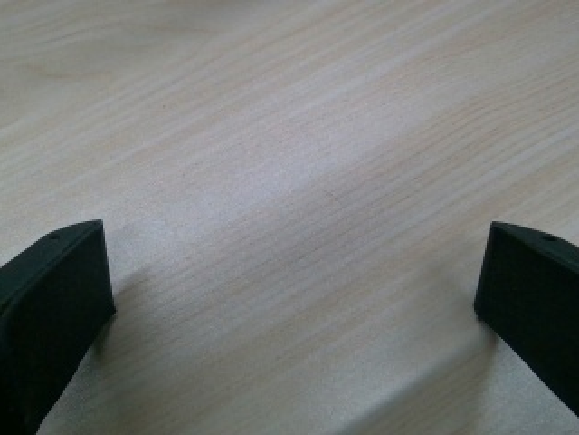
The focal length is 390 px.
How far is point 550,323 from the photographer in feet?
0.235

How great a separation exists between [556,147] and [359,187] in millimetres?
64

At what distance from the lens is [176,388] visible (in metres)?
0.087

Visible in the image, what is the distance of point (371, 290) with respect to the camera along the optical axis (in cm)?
10.1

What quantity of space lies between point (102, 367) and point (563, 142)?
14.6 centimetres

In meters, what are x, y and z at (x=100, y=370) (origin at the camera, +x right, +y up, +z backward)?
(-0.044, -0.035, -0.087)

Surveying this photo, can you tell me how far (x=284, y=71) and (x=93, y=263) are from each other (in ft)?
0.300

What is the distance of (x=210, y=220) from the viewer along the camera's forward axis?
107 millimetres

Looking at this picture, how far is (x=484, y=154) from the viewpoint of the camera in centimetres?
12.3

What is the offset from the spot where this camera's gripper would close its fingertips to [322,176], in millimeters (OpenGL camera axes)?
(9, 18, -3)

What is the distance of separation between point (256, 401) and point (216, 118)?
0.083 meters

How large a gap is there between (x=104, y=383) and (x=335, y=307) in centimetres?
5.7

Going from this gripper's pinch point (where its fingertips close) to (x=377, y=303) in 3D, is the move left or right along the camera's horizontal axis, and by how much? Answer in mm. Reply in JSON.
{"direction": "right", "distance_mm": 21}

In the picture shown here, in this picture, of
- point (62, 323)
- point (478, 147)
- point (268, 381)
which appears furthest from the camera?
point (478, 147)

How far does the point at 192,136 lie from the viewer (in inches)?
4.70

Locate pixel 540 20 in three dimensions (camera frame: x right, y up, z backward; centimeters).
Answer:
(9.4, 7.4, -15.5)

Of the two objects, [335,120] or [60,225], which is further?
[335,120]

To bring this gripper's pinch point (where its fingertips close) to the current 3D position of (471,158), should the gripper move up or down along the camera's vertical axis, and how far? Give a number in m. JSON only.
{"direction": "up", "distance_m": 0.024}

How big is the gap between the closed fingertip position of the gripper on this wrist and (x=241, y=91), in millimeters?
54

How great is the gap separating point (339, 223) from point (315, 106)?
0.140 feet

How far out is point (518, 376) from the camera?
3.68 inches

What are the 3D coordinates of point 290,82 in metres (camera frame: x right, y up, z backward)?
(0.000, 0.045, -0.132)

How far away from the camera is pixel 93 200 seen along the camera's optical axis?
4.21 inches

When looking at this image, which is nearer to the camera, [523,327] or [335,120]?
[523,327]

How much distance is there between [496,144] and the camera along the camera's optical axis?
12.6cm

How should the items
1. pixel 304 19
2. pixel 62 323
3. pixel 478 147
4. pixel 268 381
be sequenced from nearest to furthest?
pixel 62 323
pixel 268 381
pixel 478 147
pixel 304 19

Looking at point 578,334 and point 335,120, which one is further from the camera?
point 335,120
